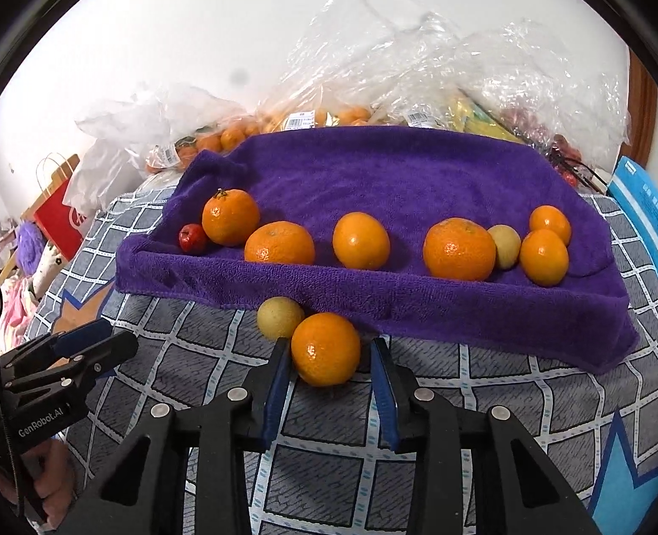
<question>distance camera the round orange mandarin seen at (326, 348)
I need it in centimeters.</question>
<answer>10.1 centimeters.</answer>
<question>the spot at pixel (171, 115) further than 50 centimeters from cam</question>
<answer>No.</answer>
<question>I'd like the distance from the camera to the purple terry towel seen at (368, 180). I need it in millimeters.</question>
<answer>226 millimeters.</answer>
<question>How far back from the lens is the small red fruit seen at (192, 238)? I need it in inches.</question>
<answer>6.9 inches.</answer>
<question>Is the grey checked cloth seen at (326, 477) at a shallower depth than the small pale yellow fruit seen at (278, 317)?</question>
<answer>Yes.</answer>
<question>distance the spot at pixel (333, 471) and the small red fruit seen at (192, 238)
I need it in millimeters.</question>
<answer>173 millimeters.</answer>
